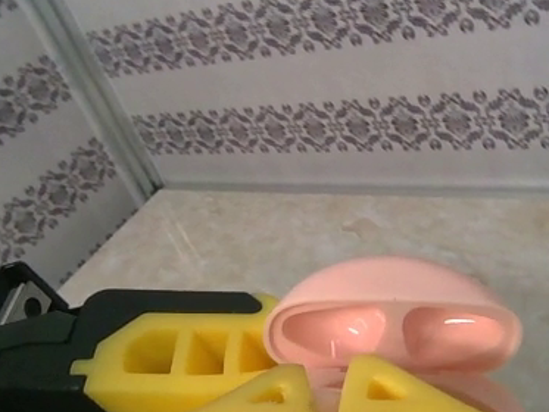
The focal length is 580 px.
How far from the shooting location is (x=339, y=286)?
10.7cm

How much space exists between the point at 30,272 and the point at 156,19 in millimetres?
625

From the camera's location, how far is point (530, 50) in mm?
511

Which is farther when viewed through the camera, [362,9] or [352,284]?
[362,9]

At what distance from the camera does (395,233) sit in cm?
60.1

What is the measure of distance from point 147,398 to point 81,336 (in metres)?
0.02

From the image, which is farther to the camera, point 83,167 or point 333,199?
point 83,167

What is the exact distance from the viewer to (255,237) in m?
0.69

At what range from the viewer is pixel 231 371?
4.64 inches

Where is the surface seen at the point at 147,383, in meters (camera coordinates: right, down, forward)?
(-0.024, 0.034, 0.114)

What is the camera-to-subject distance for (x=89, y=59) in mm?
828

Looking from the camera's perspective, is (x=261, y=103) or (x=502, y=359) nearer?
(x=502, y=359)

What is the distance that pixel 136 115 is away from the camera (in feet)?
2.84

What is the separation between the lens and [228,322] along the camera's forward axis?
126 millimetres

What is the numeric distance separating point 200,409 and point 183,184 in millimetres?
837

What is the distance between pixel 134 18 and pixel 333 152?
1.003ft

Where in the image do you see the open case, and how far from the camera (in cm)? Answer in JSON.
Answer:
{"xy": [392, 334], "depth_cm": 10.6}

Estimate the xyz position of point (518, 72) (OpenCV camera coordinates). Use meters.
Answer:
(0.234, -0.127, 0.529)
